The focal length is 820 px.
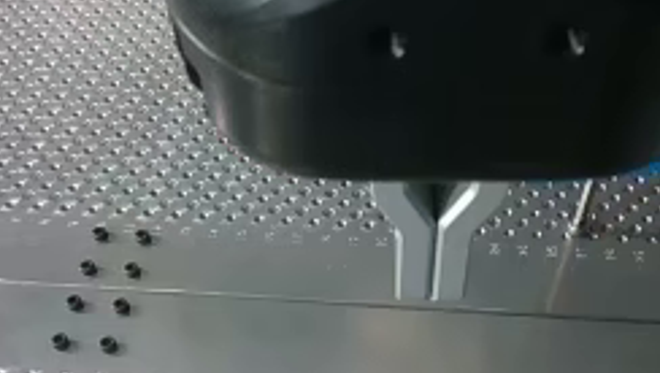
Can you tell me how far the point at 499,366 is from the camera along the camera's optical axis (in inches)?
19.83

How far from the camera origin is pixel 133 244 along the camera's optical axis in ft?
1.896

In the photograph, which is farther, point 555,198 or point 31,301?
point 555,198

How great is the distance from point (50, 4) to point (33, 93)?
4.98 inches

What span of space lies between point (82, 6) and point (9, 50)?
0.081 m

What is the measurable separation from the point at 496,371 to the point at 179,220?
248mm

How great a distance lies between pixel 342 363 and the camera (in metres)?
0.507

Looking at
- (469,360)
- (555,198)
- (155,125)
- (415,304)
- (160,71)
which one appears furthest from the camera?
(160,71)

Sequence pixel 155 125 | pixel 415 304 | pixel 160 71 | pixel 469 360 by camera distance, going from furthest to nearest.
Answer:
pixel 160 71 → pixel 155 125 → pixel 415 304 → pixel 469 360

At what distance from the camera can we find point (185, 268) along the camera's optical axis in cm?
56.3

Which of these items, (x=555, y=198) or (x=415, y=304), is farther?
(x=555, y=198)

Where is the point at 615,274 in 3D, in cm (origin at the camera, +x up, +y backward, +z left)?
(-6.0, -55.2, -19.5)

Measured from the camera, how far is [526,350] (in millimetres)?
511

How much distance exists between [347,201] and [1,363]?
0.836ft

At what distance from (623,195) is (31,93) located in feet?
1.567

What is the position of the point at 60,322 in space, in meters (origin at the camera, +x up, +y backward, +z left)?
(-0.088, -0.534, 0.173)

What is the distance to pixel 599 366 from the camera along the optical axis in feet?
1.647

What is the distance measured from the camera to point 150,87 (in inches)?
27.47

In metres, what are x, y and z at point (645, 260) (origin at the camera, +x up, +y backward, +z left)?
(-0.051, -0.560, -0.219)

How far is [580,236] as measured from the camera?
22.67 inches

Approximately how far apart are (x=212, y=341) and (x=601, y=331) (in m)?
0.251

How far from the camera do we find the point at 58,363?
0.512 m

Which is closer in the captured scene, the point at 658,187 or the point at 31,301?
the point at 31,301
